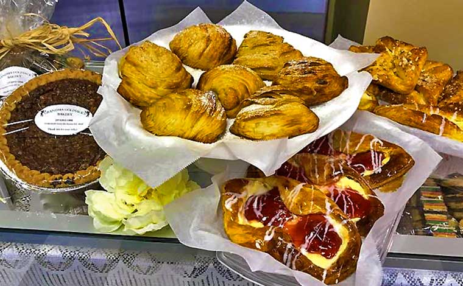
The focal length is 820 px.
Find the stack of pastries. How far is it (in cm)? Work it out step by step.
Position in the image: (227, 86)
Opposite edges: (121, 82), (346, 87)
Span in pixels = sqrt((346 - 121)^2 + (87 - 82)^2) = 225 px
True span ≈ 25.1 cm
Distance = focal length * true span / span in pixels = 820 * 25.1 / 225 = 91.5 cm
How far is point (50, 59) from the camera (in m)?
1.125
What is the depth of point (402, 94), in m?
1.018
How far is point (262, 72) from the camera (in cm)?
96.9
